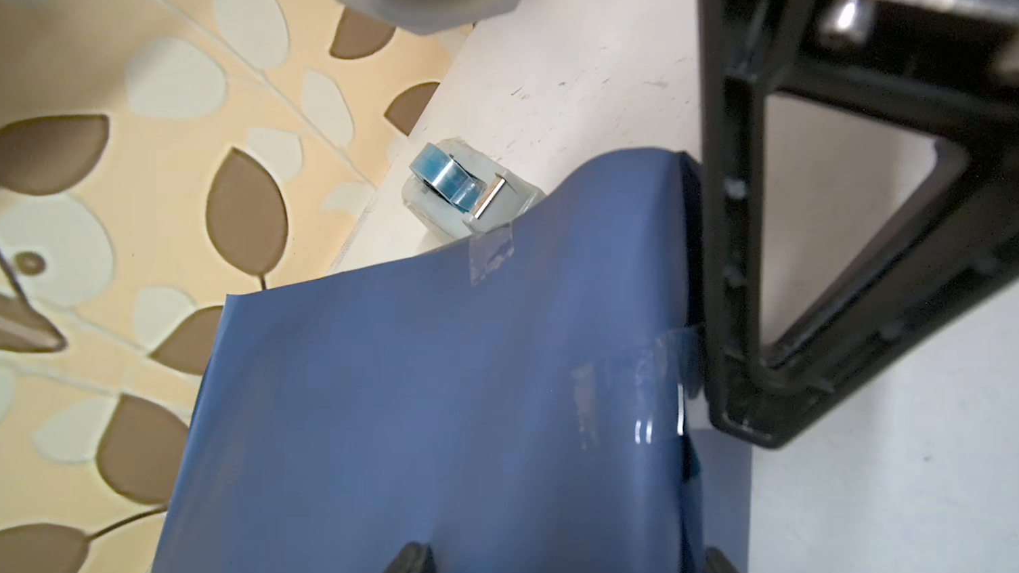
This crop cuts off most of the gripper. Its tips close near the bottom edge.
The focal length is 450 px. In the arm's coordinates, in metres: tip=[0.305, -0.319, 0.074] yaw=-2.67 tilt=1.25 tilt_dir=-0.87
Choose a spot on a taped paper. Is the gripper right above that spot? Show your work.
Taped paper: pixel (411, 440)
Going straight down, the gripper lands at: (567, 572)
Gap right in the picture ≈ -0.044 m
Gap up in the picture ≈ 0.033 m
Picture right, in the arm's axes = (cos(yaw), sin(yaw)) = (cos(-2.67), sin(-2.67)) = (-0.891, -0.454)
Picture up, in the arm's axes = (-sin(yaw), cos(yaw)) = (0.454, -0.891)
Move = gap right × picture right + gap up × picture up = -0.044 × (-0.891, -0.454) + 0.033 × (0.454, -0.891) = (0.054, -0.009) m
Target = tip + move = (0.305, -0.319) + (0.054, -0.009) = (0.359, -0.328) m
Distance to move = √(0.054² + (-0.009)²) = 0.055 m
Lined up (within 0.02 m)? 0.055 ≥ 0.02, so no
